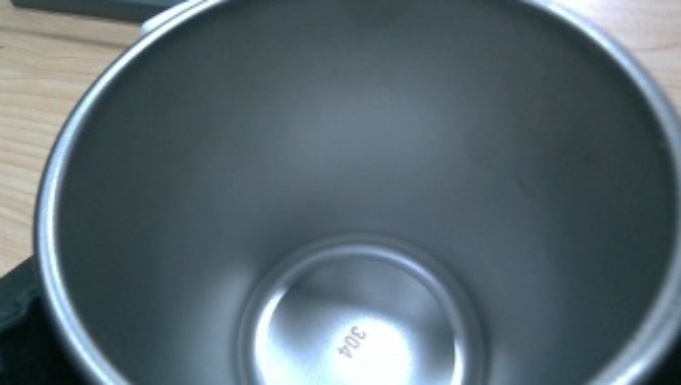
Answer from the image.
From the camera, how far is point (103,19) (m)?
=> 0.262
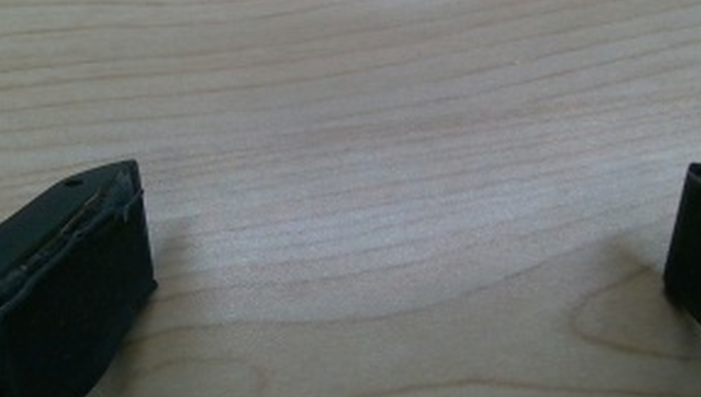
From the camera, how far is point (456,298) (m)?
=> 0.126
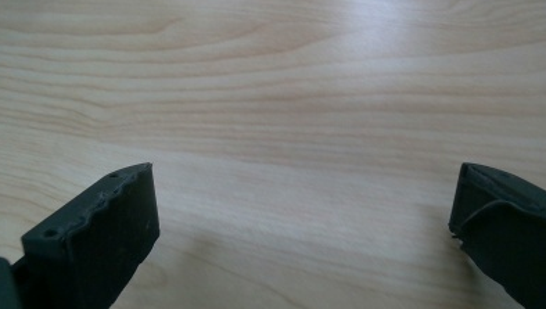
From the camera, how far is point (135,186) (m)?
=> 0.078
